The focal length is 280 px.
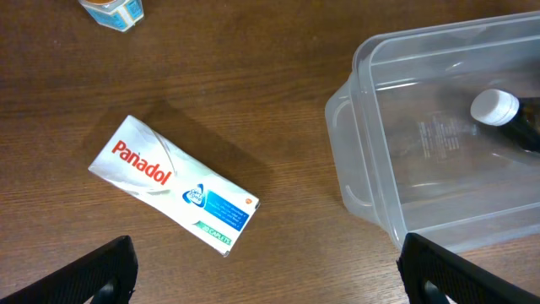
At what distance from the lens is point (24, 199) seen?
216mm

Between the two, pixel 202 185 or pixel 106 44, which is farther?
pixel 106 44

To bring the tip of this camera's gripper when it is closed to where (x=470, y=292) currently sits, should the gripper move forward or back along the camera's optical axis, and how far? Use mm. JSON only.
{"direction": "back", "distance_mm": 32}

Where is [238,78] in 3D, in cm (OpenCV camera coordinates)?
(-2.9, -6.7, 24.8)

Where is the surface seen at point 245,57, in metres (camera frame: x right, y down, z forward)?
(-0.024, -0.087, 0.251)

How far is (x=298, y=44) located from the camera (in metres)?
0.26

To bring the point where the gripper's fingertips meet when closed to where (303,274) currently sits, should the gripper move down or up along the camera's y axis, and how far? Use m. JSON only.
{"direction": "down", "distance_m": 0.073}

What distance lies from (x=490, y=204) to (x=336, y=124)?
17.5cm

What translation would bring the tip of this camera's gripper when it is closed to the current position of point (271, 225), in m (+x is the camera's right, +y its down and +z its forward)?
(0.001, 0.030, 0.143)

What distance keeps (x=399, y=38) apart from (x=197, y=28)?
0.17m

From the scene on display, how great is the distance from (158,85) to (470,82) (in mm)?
304

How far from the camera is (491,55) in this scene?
227 millimetres

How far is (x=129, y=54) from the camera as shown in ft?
0.78

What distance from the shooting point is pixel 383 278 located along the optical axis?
0.25m

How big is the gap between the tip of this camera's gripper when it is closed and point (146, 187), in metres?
0.14

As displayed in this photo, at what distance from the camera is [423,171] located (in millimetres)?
260

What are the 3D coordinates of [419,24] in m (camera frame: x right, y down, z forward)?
(0.152, -0.131, 0.277)

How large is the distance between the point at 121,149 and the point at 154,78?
0.07m

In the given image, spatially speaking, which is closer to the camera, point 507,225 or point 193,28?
point 193,28

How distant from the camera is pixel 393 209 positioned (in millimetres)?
141

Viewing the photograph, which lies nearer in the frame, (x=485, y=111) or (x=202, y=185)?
(x=202, y=185)

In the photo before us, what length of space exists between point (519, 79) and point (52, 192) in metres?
0.46

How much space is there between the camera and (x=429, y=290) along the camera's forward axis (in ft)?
0.27

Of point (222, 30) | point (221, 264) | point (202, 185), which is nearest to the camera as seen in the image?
point (202, 185)

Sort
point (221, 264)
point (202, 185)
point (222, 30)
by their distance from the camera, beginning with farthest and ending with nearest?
point (222, 30), point (221, 264), point (202, 185)

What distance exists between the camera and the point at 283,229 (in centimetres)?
24.0

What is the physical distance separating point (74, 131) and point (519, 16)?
0.33 m
